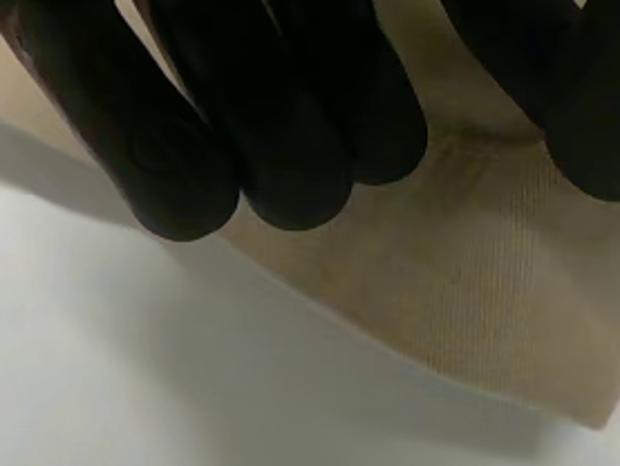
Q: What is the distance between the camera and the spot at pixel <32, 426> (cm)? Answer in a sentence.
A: The spot at pixel <32, 426> lies at roughly 20.3 centimeters from the camera.
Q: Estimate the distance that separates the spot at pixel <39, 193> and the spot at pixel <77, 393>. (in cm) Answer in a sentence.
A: The spot at pixel <39, 193> and the spot at pixel <77, 393> sit about 6.1 centimeters from each other.
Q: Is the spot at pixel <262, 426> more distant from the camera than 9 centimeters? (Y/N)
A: Y
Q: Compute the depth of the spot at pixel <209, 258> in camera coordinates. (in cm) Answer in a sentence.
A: From the lens, the spot at pixel <209, 258> is about 21.4 centimeters away.
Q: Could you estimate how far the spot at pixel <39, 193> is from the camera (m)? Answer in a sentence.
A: From where the picture was taken, the spot at pixel <39, 193> is about 0.239 meters away.
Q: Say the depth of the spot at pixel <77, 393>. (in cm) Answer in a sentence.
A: The range from the camera to the spot at pixel <77, 393> is 20.5 centimeters.
